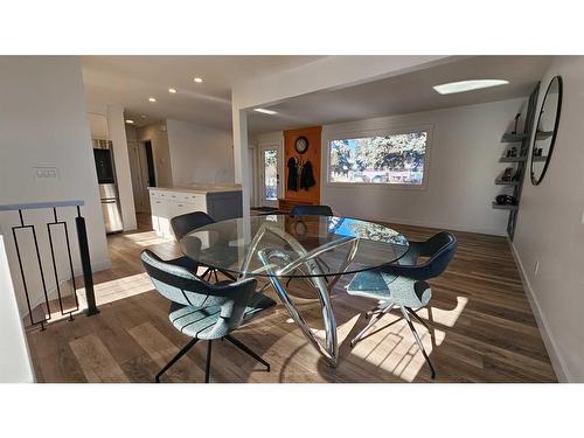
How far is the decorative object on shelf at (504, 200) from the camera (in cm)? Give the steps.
Edge pixels: (494, 200), (517, 200)
True size ≈ 34.8 cm
Apparent size = 517 - 494 = 23 px
Focal length ≈ 250 px
Distance = focal length × true size / apparent size = 250 × 34.8 / 23 = 378.3 cm
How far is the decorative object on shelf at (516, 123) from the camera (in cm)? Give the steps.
Edge pixels: (518, 112), (514, 134)
True size ≈ 36.1 cm
Apparent size = √((518 - 514)² + (134 - 112)²) = 22 px
Distance = focal length × true size / apparent size = 250 × 36.1 / 22 = 410.2 cm
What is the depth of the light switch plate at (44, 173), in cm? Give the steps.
Edge pixels: (35, 172), (57, 172)
True size ≈ 21.5 cm
Apparent size = 57 - 35 = 22 px
Distance = focal length × true size / apparent size = 250 × 21.5 / 22 = 244.3 cm
